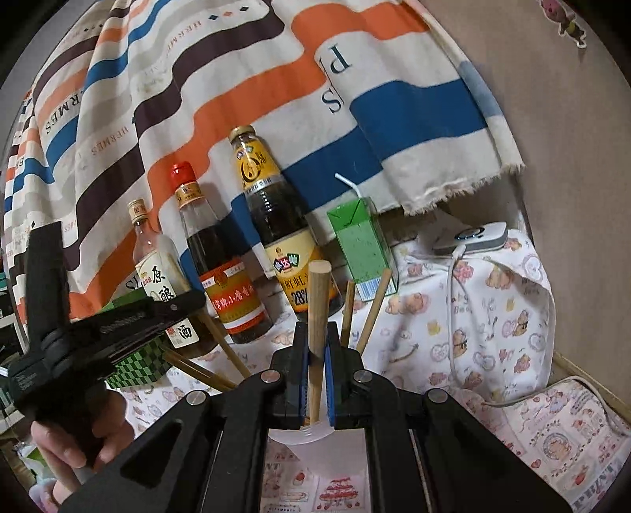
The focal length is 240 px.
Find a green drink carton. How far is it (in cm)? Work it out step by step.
Location: (353, 219)
Opposite edges: (345, 257), (385, 241)
Size in the image = sqrt((385 - 345)**2 + (257 - 241)**2) = 43 px
True size ~ 4.5 cm
Depth = focal length * true size / size in the image = 240 * 4.5 / 43 = 25.1 cm
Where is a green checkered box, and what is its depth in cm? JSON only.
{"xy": [145, 366], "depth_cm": 26.1}
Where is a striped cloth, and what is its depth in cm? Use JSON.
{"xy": [349, 88], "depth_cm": 17.7}
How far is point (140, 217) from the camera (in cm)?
28.8
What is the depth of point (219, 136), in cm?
26.1
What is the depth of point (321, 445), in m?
0.165
